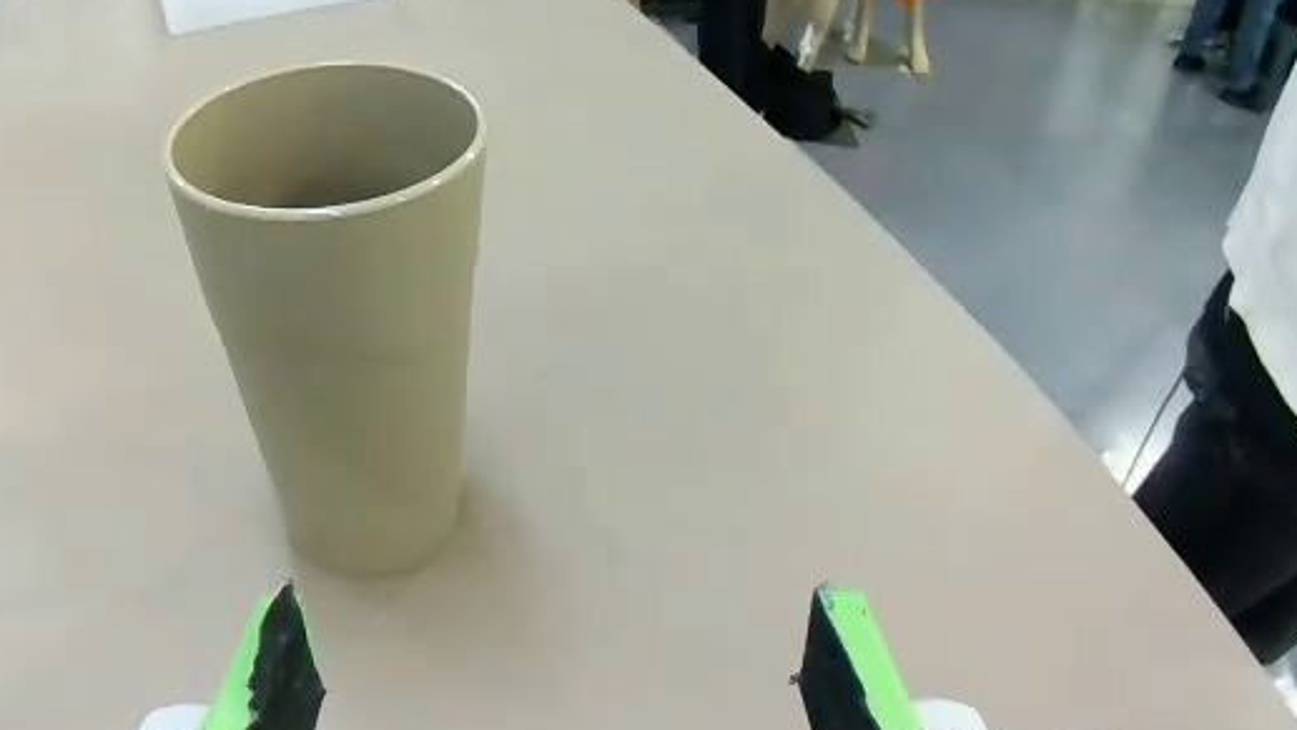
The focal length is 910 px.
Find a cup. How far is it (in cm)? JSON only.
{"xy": [339, 307], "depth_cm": 21.9}
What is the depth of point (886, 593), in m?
0.309
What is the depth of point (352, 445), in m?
0.258
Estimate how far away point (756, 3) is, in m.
2.013
